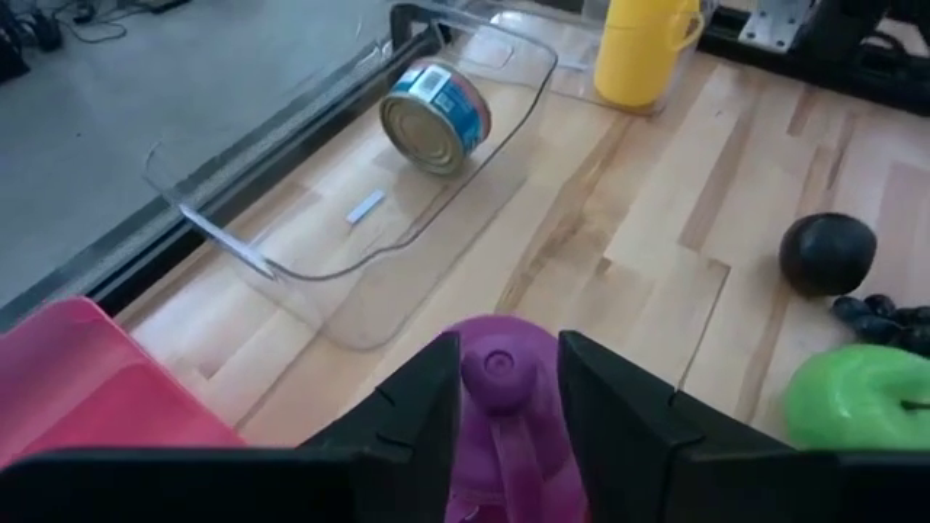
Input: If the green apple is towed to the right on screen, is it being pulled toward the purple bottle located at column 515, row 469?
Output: No.
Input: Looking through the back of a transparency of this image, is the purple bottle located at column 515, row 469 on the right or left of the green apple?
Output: Right.
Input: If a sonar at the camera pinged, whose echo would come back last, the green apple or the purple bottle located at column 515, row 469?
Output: The green apple.
